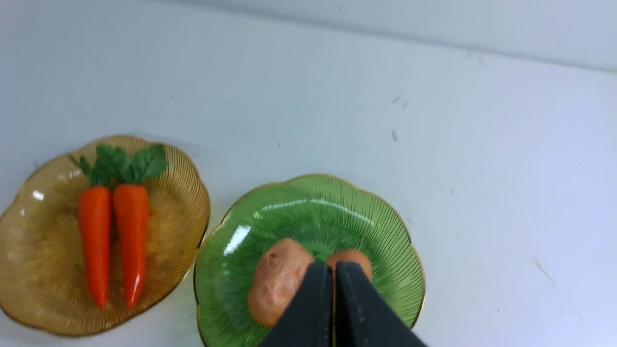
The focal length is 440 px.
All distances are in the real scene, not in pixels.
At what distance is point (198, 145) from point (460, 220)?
0.352 meters

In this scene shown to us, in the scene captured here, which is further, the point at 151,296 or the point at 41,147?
the point at 41,147

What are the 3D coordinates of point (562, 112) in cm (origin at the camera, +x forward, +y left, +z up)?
(63.7, -35.5, 10.1)

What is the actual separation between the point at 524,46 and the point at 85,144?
0.661m

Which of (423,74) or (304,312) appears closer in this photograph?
(304,312)

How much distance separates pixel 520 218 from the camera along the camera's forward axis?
0.548 m

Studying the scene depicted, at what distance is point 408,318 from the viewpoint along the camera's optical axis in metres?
0.457

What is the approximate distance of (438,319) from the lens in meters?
0.482

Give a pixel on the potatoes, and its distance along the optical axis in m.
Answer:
(279, 279), 0.419 m

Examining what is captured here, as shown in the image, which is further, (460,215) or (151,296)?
(460,215)

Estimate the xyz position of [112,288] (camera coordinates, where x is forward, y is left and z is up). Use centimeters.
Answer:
(47.2, 22.1, -11.5)

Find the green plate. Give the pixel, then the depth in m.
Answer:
[309,212], 0.524 m

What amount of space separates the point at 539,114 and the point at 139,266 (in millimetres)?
566

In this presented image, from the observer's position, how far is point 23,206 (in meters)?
0.508

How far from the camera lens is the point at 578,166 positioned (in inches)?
23.24

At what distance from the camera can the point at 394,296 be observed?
0.480 metres

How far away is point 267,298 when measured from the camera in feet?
1.356

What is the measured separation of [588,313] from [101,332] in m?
0.519

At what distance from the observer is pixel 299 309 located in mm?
89
